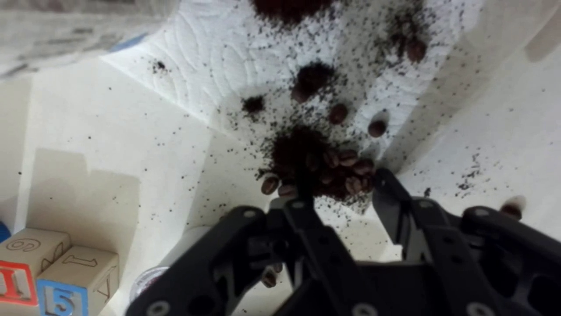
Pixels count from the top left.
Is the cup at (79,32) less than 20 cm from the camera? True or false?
True
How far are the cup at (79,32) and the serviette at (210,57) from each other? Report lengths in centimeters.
Approximately 7 cm
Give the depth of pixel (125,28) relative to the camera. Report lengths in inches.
Approximately 4 in
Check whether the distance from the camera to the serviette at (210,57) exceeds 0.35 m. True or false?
False
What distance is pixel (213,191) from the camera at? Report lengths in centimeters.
Approximately 18 cm
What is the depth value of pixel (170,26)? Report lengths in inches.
Approximately 6 in
